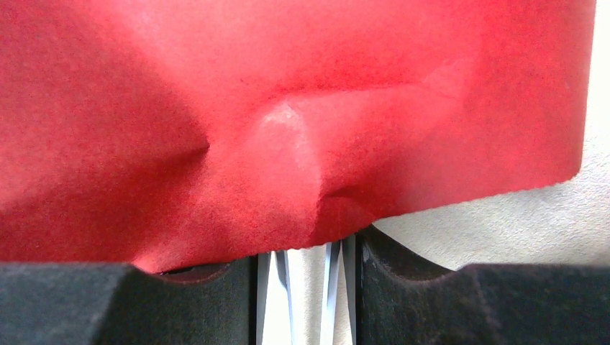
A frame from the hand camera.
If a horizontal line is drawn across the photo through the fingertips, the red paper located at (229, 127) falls above it.
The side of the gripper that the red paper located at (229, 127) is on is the left.
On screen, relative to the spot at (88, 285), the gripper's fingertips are higher.
